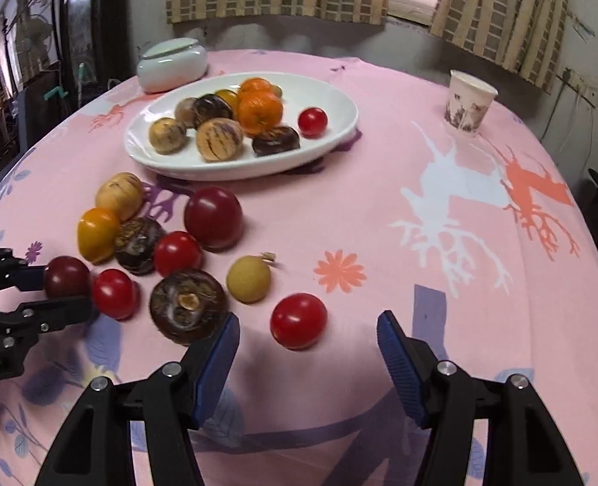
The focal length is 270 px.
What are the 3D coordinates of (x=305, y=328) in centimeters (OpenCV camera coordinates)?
(0.3, 4.2, 12.5)

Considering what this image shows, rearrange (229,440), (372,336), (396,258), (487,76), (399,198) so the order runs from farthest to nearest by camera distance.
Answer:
1. (487,76)
2. (399,198)
3. (396,258)
4. (372,336)
5. (229,440)

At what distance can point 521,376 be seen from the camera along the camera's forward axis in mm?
57

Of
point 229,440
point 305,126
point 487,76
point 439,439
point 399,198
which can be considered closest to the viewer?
point 439,439

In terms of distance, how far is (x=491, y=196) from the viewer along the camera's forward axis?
8.53 inches

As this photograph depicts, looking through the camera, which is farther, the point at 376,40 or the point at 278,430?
the point at 376,40

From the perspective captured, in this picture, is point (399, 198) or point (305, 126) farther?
point (305, 126)

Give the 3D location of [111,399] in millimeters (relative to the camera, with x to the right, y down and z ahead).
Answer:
(-59, 48, 57)

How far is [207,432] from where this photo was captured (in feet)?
0.348

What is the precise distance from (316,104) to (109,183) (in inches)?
9.86

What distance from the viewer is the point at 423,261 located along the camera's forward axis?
0.573 ft

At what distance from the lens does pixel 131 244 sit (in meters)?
0.151

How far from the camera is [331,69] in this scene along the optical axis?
418mm

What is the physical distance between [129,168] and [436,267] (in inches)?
11.94

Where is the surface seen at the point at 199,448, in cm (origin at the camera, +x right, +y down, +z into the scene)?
(-5.3, 10.5, 9.9)

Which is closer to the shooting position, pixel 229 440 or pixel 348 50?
pixel 229 440

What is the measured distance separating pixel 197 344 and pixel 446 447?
89mm

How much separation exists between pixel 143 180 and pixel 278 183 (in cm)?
13.3

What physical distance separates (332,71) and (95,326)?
49.6cm

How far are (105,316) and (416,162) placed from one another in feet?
1.005

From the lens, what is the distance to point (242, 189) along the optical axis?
0.214 meters

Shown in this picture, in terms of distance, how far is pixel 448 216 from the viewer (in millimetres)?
202

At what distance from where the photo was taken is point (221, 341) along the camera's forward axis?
0.317 feet
